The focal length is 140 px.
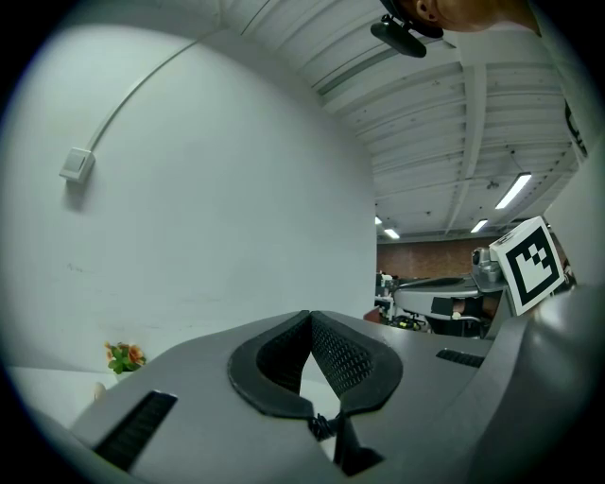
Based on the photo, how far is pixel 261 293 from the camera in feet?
1.671

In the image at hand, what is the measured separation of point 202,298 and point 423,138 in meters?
2.602

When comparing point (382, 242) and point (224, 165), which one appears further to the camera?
point (382, 242)

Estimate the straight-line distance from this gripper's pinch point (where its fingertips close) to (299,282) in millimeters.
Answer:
562

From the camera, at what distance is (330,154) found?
984 mm

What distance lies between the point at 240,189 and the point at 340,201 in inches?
28.47

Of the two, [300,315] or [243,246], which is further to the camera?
[243,246]

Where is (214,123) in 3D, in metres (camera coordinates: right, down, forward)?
(-0.361, -0.461, 0.403)

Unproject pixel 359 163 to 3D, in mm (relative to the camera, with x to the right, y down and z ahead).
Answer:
(592, -883, 1436)

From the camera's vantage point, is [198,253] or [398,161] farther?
[398,161]

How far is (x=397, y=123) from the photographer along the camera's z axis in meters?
1.245

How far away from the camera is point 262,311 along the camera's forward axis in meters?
0.502

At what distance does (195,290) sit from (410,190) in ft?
11.411

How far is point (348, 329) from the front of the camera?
0.078m

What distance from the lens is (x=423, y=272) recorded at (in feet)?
13.491

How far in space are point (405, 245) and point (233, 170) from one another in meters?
5.661

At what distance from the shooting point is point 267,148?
57.9 centimetres

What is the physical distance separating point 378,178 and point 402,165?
508mm

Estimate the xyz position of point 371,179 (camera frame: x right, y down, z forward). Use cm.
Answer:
(86.0, -82.7, 171.0)

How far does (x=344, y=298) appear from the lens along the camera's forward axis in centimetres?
94.2

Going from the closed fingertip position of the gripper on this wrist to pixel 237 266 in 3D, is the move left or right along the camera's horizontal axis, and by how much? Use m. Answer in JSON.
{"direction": "left", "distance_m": 0.244}

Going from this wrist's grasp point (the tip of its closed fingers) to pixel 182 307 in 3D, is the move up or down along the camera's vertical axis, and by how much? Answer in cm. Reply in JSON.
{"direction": "down", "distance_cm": 13.9}

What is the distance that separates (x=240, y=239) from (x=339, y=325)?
47.1cm

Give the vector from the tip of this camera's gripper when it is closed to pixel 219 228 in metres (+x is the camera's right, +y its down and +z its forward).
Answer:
(-0.293, -0.097, 0.316)

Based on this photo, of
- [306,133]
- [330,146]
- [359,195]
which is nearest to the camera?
[306,133]

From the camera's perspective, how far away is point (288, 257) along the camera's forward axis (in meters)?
0.624

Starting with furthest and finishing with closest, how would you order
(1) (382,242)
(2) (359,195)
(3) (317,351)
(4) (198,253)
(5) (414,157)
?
(1) (382,242) → (5) (414,157) → (2) (359,195) → (4) (198,253) → (3) (317,351)
